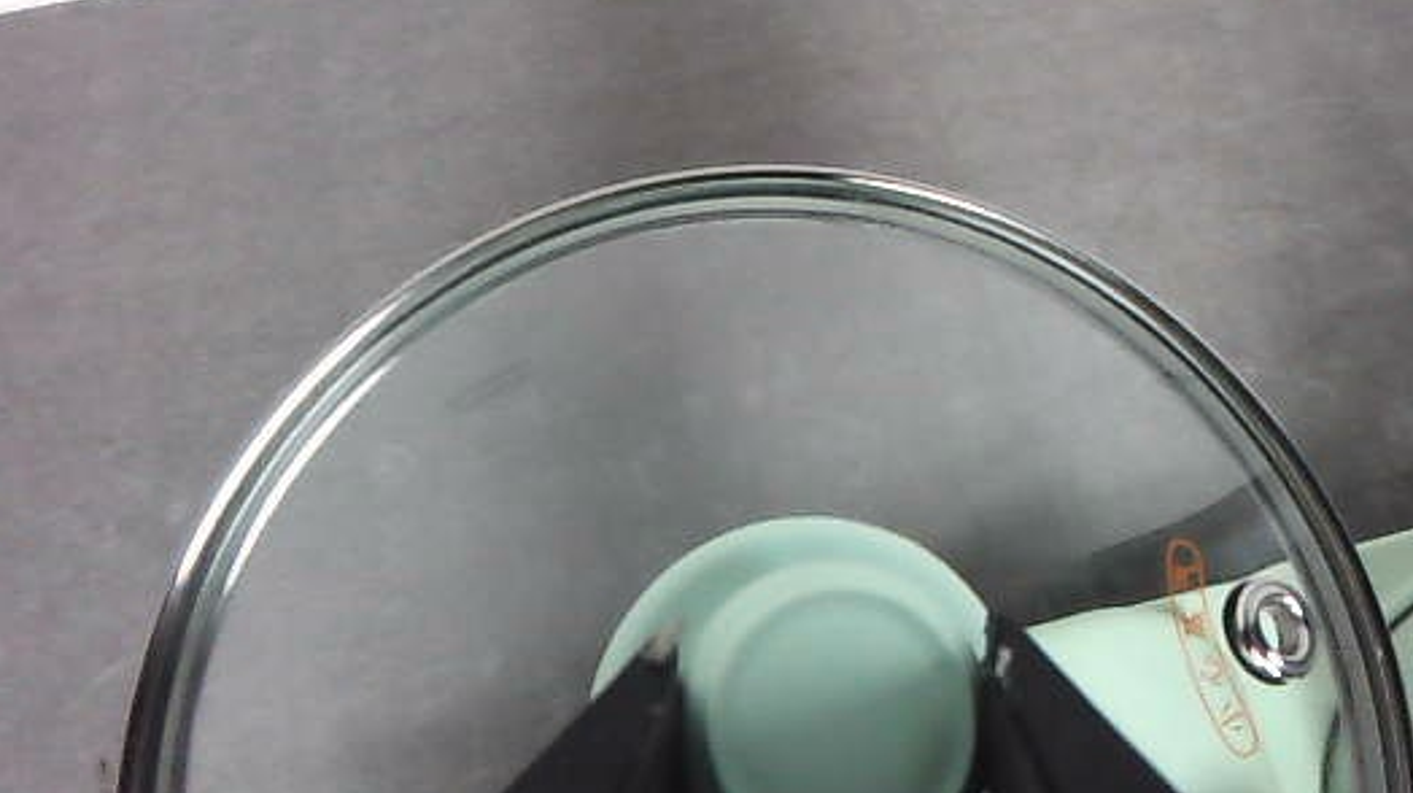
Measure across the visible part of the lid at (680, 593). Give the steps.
Physical size ≈ 15.1 cm
Edges: (173, 593), (1368, 593)
Size in pixels = 1368 − 173 = 1195 px
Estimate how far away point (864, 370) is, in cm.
41.5
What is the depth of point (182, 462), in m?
0.399
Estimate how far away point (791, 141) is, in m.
0.454
